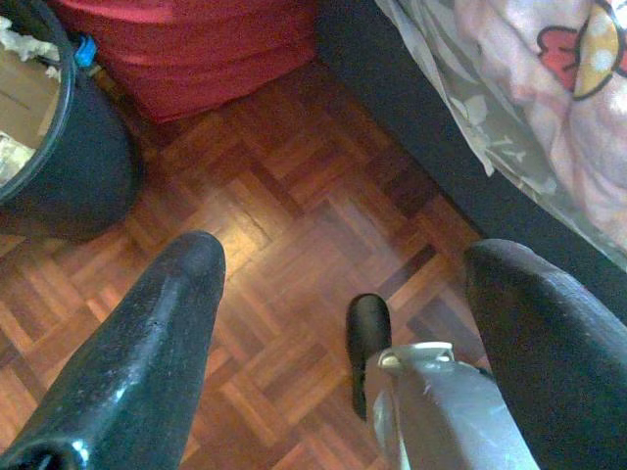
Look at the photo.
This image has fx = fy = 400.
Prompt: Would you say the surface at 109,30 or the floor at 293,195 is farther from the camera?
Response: the floor at 293,195

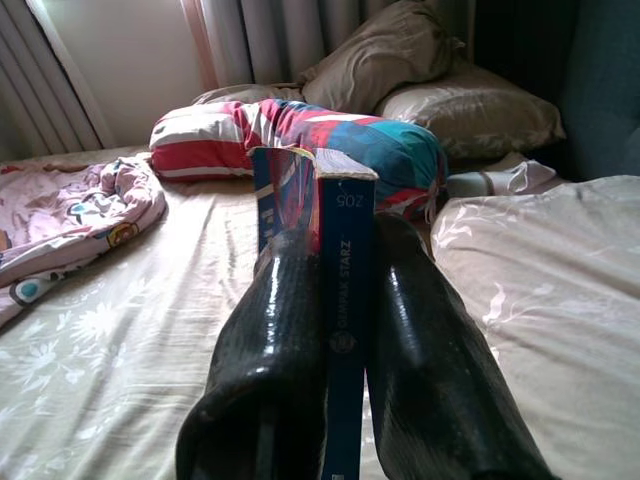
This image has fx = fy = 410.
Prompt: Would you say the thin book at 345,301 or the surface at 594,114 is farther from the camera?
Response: the surface at 594,114

